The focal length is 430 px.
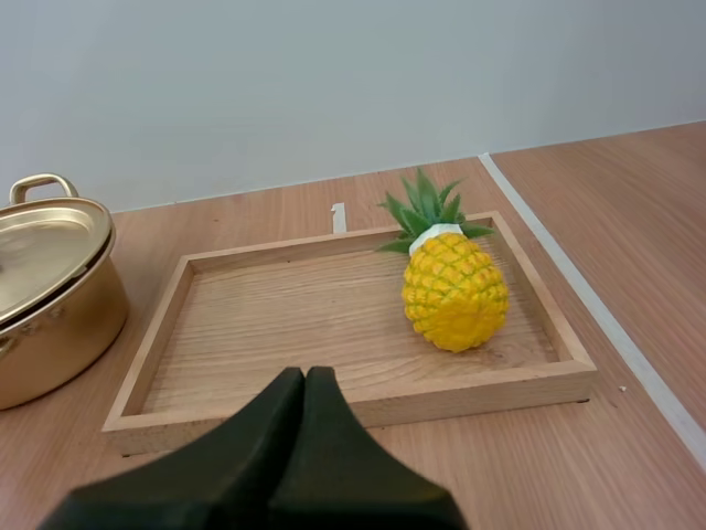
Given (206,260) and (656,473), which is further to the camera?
(206,260)

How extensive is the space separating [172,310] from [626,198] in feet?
1.275

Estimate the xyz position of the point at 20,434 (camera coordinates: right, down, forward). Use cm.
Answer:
(-20.9, 10.3, 26.4)

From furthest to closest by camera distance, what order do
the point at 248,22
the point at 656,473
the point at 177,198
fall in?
the point at 177,198, the point at 248,22, the point at 656,473

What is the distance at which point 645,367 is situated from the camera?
238 mm

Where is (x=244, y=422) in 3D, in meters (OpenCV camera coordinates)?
(-0.021, 0.029, 0.079)

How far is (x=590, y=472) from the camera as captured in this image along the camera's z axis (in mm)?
199

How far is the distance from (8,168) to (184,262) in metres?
0.277

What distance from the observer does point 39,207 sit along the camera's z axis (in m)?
0.346

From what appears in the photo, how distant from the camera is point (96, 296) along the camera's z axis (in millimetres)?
289

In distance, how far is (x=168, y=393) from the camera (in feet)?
0.860

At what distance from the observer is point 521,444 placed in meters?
0.214

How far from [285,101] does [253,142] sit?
58 mm

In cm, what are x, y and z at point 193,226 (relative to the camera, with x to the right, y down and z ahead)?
(-16.8, -4.4, 44.3)

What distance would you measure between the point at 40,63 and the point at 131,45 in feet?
0.290

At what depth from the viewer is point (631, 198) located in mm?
372

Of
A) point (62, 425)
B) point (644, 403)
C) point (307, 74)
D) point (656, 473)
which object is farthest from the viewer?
point (307, 74)

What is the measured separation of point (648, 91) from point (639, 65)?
32 millimetres

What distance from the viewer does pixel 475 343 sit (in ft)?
0.796

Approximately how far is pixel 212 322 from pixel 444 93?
318 mm

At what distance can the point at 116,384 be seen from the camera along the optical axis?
0.940 ft

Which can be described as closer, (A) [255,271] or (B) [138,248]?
(A) [255,271]
